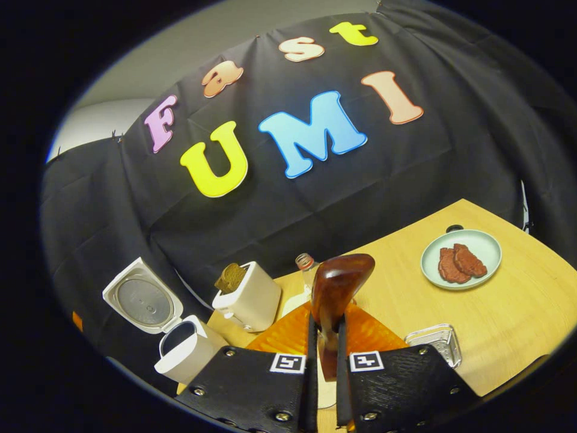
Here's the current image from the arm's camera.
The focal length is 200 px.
At what distance from the camera does the plate @ (461, 260) appear? about 28.7 centimetres
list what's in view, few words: gripper, brown-handled item, plate with brown patties, toaster with bread, white appliance with open lid, bottle, foil tray, table, black curtain, colored letters
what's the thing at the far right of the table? It's a pale green plate with two reddish-brown patties on it.
Which lies at a shorter distance from the camera: the toaster @ (247, 296) or the point at (363, 315)? the point at (363, 315)
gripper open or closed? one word Closed
Need depth of the point at (276, 81) from the camera. about 65.0 centimetres
